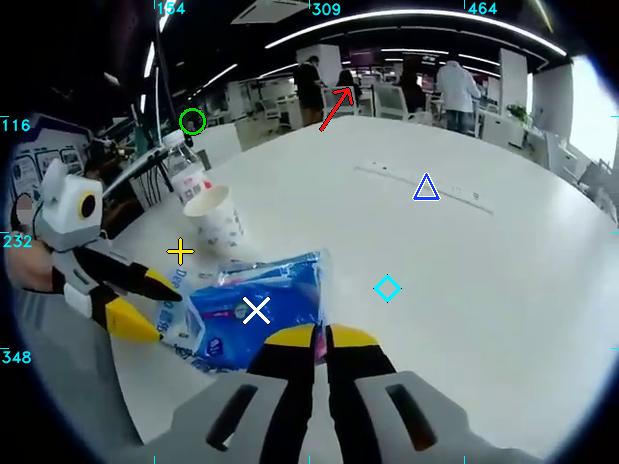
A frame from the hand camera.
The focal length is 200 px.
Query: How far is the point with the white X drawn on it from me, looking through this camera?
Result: In this image, the depth of the point with the white X drawn on it is roughly 5.9 in.
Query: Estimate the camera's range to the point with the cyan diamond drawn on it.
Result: The point with the cyan diamond drawn on it sits 7.6 in from the camera.
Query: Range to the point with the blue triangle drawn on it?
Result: In this image, the depth of the point with the blue triangle drawn on it is roughly 12.9 in.
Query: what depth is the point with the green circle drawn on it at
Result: Seen from the camera, the point with the green circle drawn on it lies at a depth of 148.8 in.
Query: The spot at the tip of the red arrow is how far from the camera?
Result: As far as I can tell, the spot at the tip of the red arrow is 84.1 in from the camera.
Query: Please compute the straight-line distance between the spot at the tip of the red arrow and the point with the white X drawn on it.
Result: The vector from the spot at the tip of the red arrow to the point with the white X drawn on it has a length of 110.7 in.
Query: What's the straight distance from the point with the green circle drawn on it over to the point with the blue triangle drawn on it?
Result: In the real scene, the point with the green circle drawn on it and the point with the blue triangle drawn on it are separated by 216.6 in, point to point.
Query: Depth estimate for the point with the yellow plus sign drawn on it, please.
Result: The z-distance from the camera to the point with the yellow plus sign drawn on it is 11.1 in.
